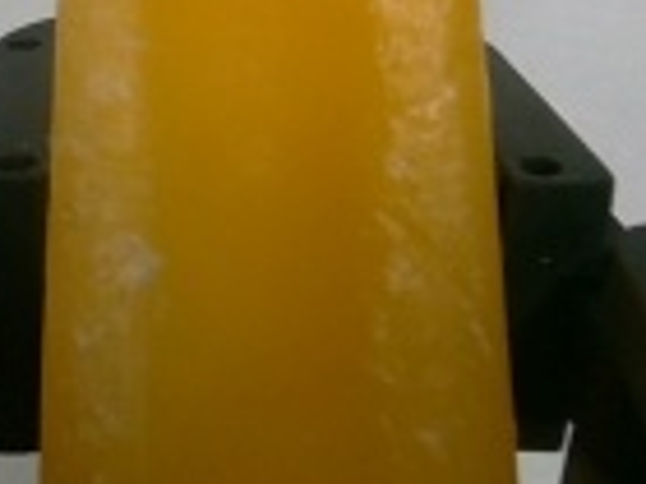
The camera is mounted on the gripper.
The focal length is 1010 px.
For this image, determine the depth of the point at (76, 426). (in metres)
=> about 0.072 metres
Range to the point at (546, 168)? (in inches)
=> about 3.4 inches
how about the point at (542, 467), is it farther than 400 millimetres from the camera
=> nope
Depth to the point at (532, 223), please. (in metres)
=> about 0.085 metres
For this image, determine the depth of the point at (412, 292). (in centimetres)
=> about 7.6 centimetres
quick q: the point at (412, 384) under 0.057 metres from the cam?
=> nope
